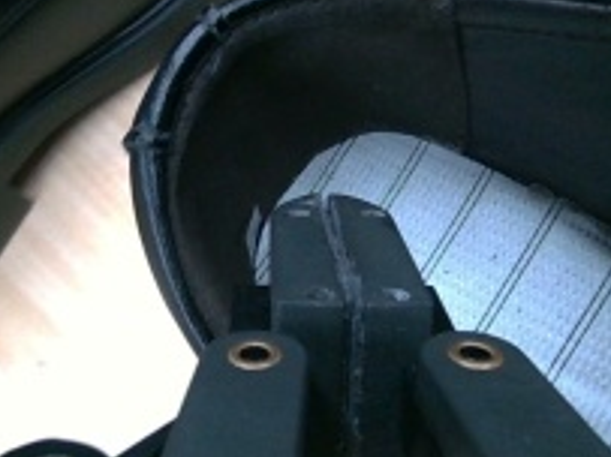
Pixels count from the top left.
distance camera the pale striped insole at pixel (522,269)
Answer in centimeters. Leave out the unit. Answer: 16.5
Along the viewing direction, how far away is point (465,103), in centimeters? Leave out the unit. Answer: 16.2
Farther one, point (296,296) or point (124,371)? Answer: point (124,371)
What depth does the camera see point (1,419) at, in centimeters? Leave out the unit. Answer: 20.0
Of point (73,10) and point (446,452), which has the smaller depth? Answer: point (446,452)
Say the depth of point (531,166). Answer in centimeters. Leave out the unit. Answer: 16.6
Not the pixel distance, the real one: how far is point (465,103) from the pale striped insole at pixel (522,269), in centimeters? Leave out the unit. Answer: 4.3
